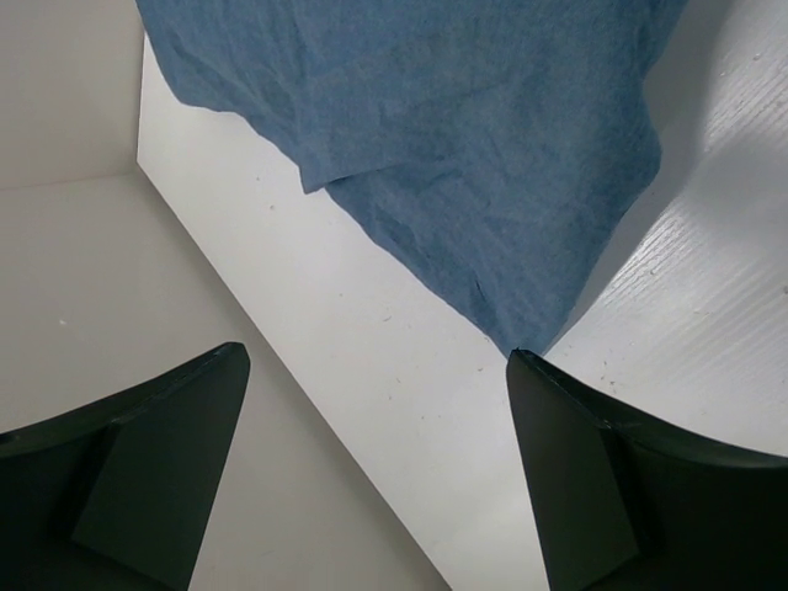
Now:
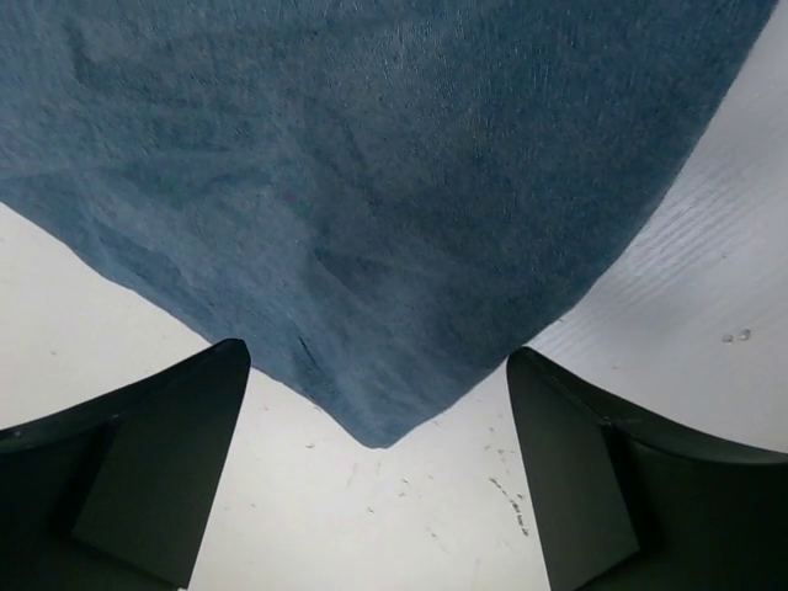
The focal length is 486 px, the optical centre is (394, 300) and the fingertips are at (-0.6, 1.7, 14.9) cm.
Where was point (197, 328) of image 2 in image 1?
[419, 274]
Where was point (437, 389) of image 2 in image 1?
[549, 307]
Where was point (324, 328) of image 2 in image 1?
[488, 271]
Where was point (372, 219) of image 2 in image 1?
[506, 189]
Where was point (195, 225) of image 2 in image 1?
[424, 205]
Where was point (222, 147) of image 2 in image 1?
[440, 156]
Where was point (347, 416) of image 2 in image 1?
[500, 338]
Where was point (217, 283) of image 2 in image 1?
[433, 243]
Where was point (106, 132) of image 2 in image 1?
[387, 150]
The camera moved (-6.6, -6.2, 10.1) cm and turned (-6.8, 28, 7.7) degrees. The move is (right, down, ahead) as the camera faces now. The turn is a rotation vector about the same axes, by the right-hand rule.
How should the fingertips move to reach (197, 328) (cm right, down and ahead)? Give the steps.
In image 1: (419, 274)
Lens distortion: small
Without the rotation = (419, 274) rotated by (6.8, -28, -7.7) degrees = (157, 223)
Shift in y = 223 − 328 = -105 px
Pixels from centre = 223 − 300 = -77 px
Depth = (focal length × move down − pixels from centre × move ahead) ÷ shift = (486 × (-6.2) − (-77) × 10.1) ÷ (-105) = (-3013.2 − (-777.7)) ÷ (-105) = -2235.5 ÷ (-105) = 21.3 cm
Right of the camera = (x − centre x) × depth ÷ focal length = (197 − 394) × 21.3 ÷ 486 = -8.6 cm
Down from the camera = (y − centre y) × depth ÷ focal length = (328 − 300) × 21.3 ÷ 486 = 1.2 cm
From the fingertips = (right, down, depth) − fingertips = (-8.6, 1.2, 21.3) − (-0.6, 1.7, 14.9) = (-8.0, -0.5, 6.4) cm
Is that point where the fingertips would close? no
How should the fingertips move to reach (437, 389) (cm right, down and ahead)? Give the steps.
In image 1: (549, 307)
Lens distortion: small
Without the rotation = (549, 307) rotated by (6.8, -28, -7.7) degrees = (302, 244)
Shift in y = 244 − 389 = -145 px
Pixels from centre = 244 − 300 = -56 px
Depth = (focal length × move down − pixels from centre × move ahead) ÷ shift = (486 × (-6.2) − (-56) × 10.1) ÷ (-145) = (-3013.2 − (-565.6)) ÷ (-145) = -2447.6 ÷ (-145) = 16.9 cm
Right of the camera = (x − centre x) × depth ÷ focal length = (437 − 394) × 16.9 ÷ 486 = 1.5 cm
Down from the camera = (y − centre y) × depth ÷ focal length = (389 − 300) × 16.9 ÷ 486 = 3.1 cm
From the fingertips = (right, down, depth) − fingertips = (1.5, 3.1, 16.9) − (-0.6, 1.7, 14.9) = (2.1, 1.4, 2.0) cm
Is that point where the fingertips would close? no
